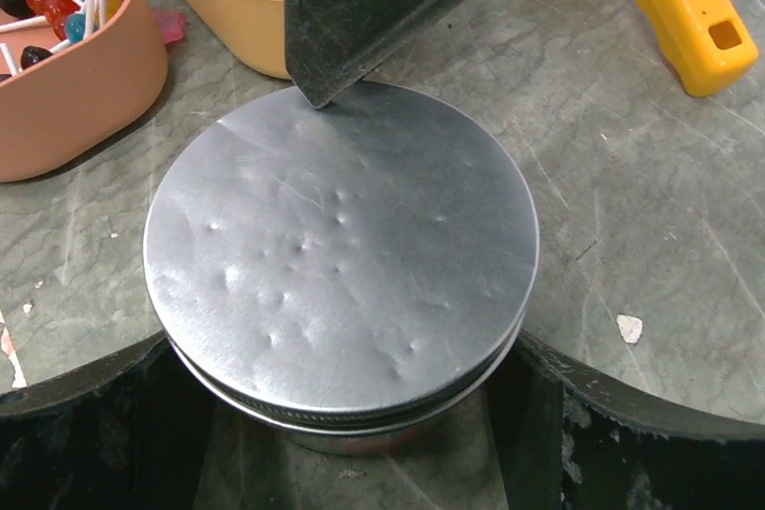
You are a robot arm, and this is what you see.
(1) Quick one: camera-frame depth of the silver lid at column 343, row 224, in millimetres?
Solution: Roughly 95 mm
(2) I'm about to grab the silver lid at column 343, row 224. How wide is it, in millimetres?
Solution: Roughly 78 mm
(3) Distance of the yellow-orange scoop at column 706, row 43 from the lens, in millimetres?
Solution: Roughly 188 mm
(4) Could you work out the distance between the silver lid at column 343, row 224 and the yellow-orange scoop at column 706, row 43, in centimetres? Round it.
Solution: Roughly 19 cm
